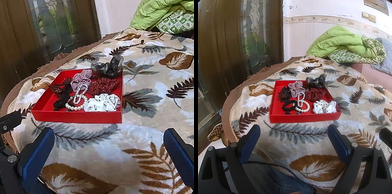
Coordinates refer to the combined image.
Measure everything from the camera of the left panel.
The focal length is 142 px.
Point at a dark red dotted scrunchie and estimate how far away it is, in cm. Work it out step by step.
Location: (103, 84)
Edges: (88, 87), (119, 83)
Size in the image = √((119 − 88)² + (87 − 83)²) = 31 px
True size ≈ 9.3 cm
Distance from the camera = focal length × true size ÷ size in the image = 142 × 9.3 ÷ 31 = 42.6 cm
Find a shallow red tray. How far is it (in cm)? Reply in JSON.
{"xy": [74, 117], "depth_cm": 31.8}
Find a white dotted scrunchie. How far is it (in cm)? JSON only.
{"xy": [102, 103], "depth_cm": 30.5}
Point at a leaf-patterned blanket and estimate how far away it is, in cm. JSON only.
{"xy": [192, 102], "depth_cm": 34.0}
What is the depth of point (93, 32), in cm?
123.0
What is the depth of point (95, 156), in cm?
24.9
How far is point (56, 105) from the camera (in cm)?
37.6
